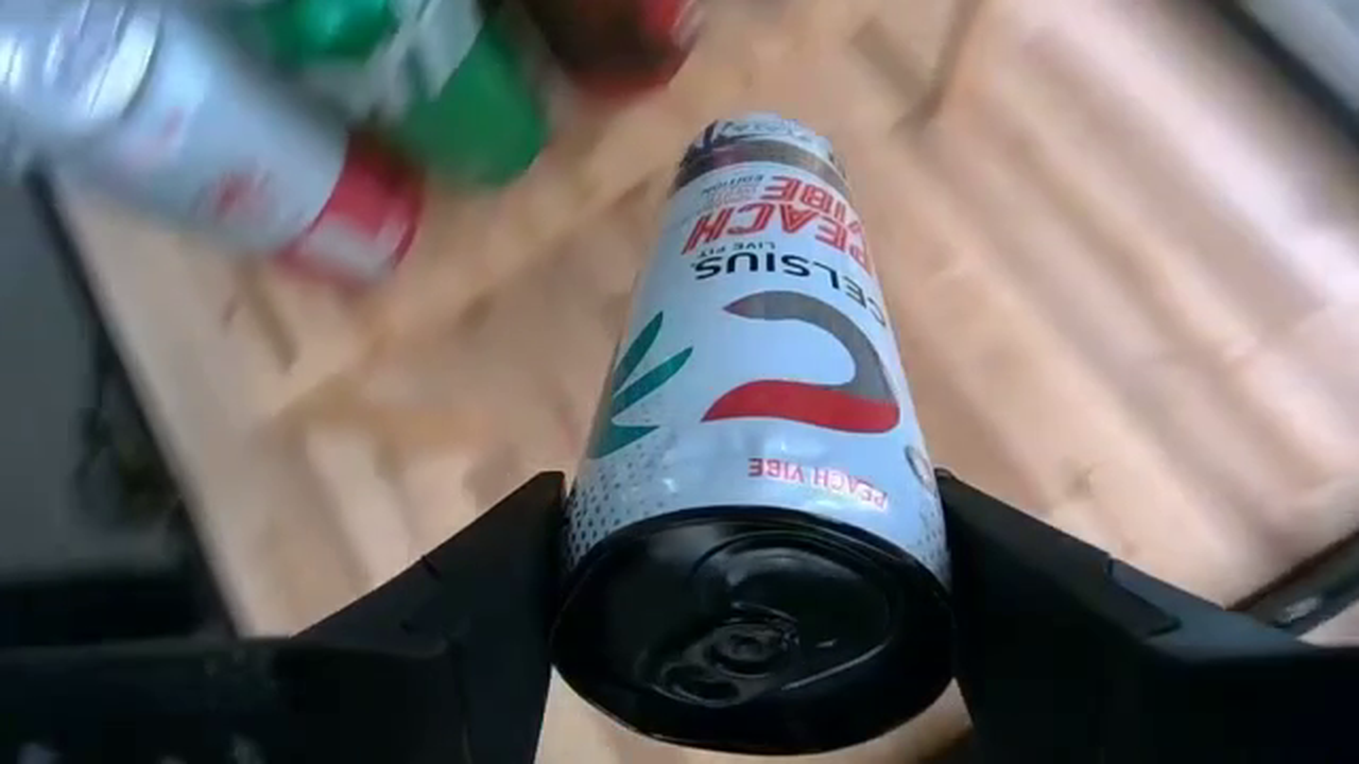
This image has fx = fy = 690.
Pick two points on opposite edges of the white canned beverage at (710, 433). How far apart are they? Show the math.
True size ≈ 4.7 cm
Endpoints: (593, 433), (920, 433)
Apparent size = 920 - 593 = 327 px
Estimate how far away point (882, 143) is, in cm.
43.3
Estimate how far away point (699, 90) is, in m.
0.280
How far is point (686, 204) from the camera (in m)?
0.141
